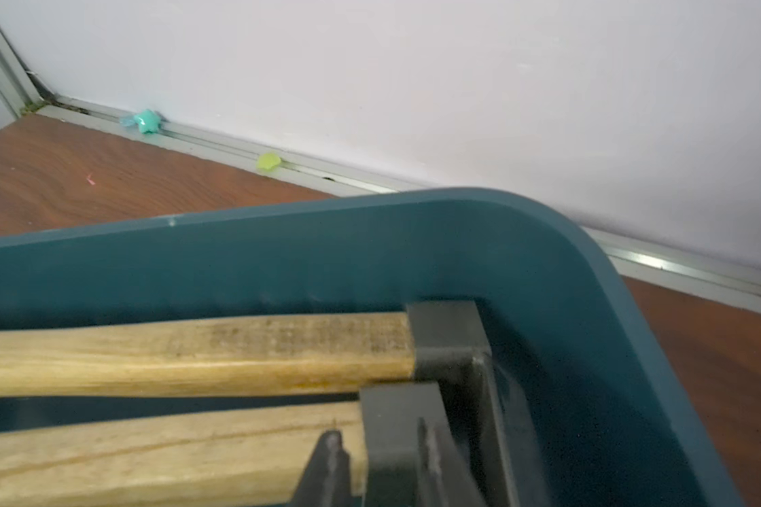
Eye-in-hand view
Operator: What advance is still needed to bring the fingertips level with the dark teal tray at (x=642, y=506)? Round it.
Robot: 2 centimeters
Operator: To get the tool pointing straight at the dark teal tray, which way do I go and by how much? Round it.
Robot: Right by 8 centimeters, down by 5 centimeters
